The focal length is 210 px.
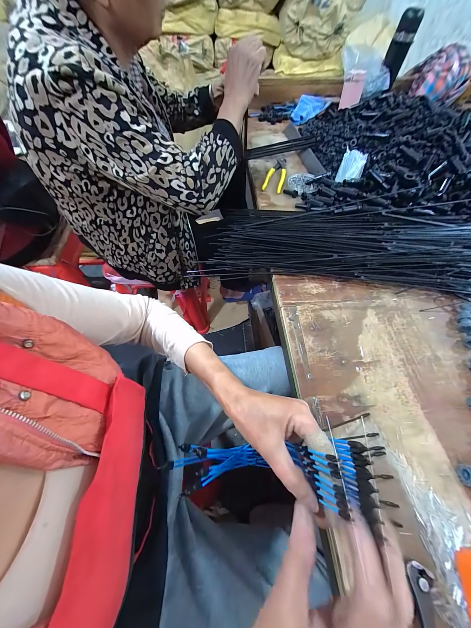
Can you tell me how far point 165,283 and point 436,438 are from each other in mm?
737

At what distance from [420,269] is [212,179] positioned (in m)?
0.440

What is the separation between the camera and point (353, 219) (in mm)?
497

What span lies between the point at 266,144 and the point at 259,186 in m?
0.239

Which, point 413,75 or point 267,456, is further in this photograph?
point 413,75

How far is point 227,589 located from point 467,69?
58.02 inches

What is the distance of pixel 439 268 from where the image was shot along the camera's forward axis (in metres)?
0.398

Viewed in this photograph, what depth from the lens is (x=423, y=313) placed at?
39.8 cm

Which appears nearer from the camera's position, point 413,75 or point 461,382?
point 461,382

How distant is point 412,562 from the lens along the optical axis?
0.239 metres

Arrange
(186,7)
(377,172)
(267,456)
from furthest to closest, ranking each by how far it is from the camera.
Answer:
1. (186,7)
2. (377,172)
3. (267,456)

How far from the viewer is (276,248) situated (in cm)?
45.4

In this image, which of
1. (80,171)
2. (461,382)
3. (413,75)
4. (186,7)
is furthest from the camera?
(186,7)

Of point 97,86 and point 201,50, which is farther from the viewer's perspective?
point 201,50

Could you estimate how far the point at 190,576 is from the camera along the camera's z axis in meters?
0.309

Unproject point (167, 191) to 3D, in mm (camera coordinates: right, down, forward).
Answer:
(-136, -246, 427)

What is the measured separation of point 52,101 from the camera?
36.2 cm

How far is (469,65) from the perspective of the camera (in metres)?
0.692

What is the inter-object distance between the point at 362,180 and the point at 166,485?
0.789m

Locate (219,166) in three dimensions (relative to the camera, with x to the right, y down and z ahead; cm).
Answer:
(-3.3, -30.2, 43.4)

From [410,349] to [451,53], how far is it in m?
1.036

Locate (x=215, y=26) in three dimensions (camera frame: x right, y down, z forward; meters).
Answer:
(-0.133, -1.886, 1.381)

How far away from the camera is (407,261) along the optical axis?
0.407 meters
